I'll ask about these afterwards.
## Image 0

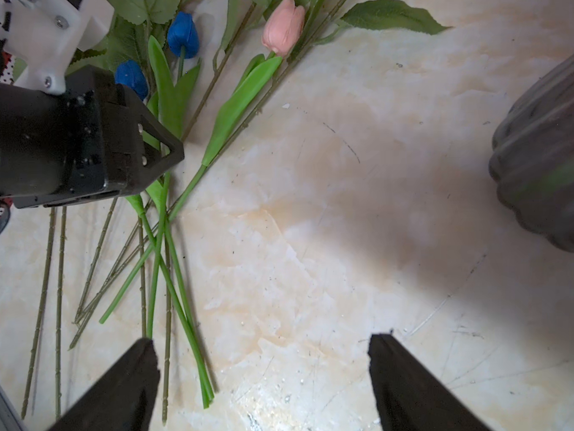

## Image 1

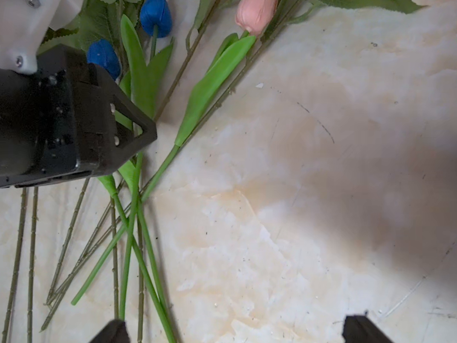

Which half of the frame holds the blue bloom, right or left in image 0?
left
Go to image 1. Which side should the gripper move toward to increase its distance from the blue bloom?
right
